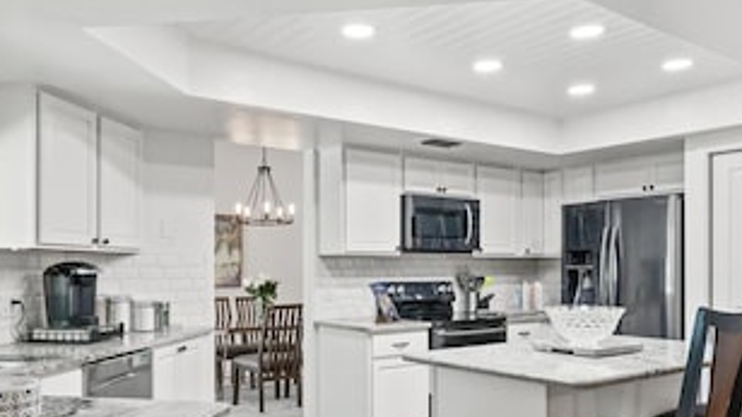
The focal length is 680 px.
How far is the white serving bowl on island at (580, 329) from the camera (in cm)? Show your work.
Opposite edges: (545, 312), (625, 312)
Actual span ≈ 34.8 cm
Apparent span = 625 − 545 = 80 px
Distance from the camera = focal length × actual span / apparent span = 680 × 34.8 / 80 = 295.8 cm
